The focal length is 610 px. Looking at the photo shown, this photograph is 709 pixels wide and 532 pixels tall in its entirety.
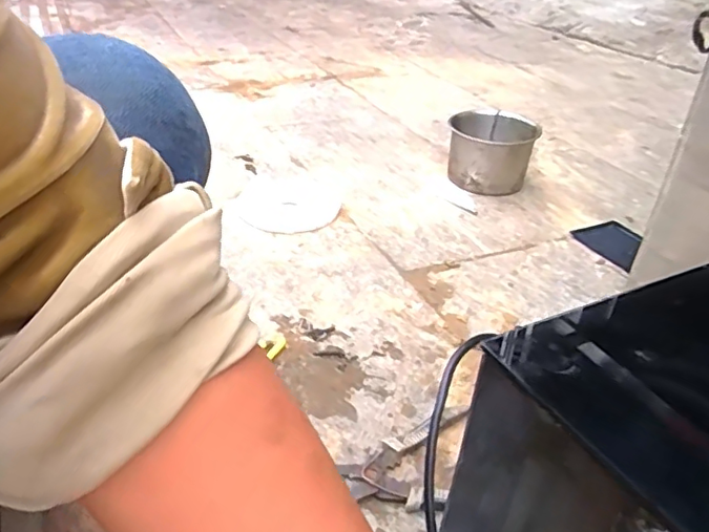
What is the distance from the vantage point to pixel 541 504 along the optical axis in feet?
1.306

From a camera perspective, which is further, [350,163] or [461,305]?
[350,163]

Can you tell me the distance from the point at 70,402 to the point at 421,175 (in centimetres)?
102.6

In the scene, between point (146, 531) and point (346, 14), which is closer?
point (146, 531)

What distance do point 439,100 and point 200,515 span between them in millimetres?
1484

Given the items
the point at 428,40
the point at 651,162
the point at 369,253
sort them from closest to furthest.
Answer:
the point at 369,253
the point at 651,162
the point at 428,40

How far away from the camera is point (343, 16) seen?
2.335 meters

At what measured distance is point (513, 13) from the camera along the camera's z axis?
8.760 feet

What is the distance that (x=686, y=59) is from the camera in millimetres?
2107

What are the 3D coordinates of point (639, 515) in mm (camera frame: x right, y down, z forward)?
(151, 133, 332)

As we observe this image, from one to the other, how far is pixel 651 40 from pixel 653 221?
192.1cm

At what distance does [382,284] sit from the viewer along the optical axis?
2.738ft

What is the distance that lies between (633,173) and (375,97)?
0.651 meters

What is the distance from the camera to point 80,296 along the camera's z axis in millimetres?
177

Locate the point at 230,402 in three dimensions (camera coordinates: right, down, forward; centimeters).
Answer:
(-4.2, 4.6, 20.4)

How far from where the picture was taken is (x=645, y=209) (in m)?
1.136

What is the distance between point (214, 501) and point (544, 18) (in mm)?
2745

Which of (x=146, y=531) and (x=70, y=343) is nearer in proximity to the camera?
(x=70, y=343)

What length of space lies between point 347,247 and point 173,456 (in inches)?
28.35

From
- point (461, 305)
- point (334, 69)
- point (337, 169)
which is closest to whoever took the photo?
point (461, 305)

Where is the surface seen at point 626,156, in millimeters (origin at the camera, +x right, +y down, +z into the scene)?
(585, -237, 1333)

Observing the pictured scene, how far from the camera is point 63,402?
17.8cm

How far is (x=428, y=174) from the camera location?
116.8cm
